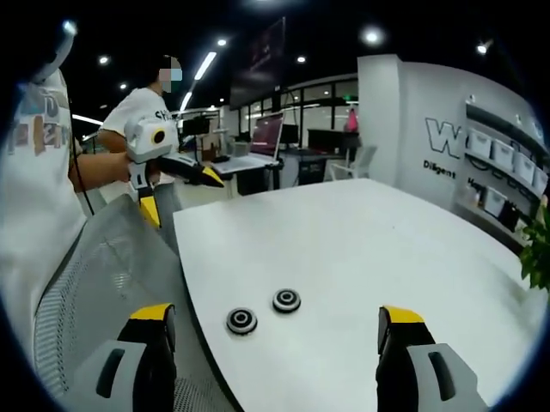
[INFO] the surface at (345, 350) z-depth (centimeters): 18.8
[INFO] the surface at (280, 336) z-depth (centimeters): 21.5
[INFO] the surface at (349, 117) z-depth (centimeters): 201.1
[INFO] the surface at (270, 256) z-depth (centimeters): 38.0
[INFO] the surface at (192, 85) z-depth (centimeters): 256.9
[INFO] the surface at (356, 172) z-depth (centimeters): 186.5
